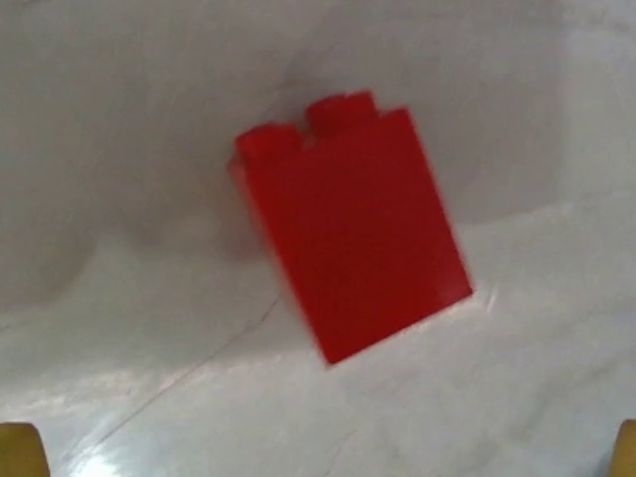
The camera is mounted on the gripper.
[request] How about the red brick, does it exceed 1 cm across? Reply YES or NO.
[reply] YES
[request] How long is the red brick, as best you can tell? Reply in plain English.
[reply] The overall length of the red brick works out to 4.7 cm.
